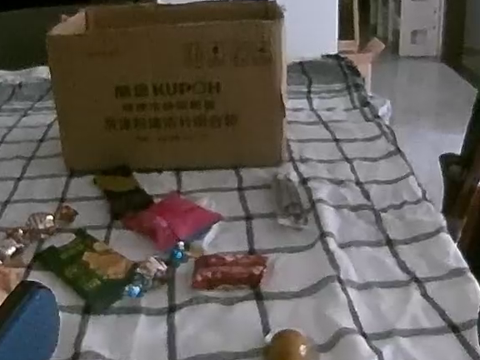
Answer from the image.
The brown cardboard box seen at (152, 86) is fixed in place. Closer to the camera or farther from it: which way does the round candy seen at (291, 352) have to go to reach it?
farther

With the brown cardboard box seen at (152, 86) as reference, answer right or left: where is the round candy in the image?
right

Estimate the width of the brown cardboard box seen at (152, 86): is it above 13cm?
yes

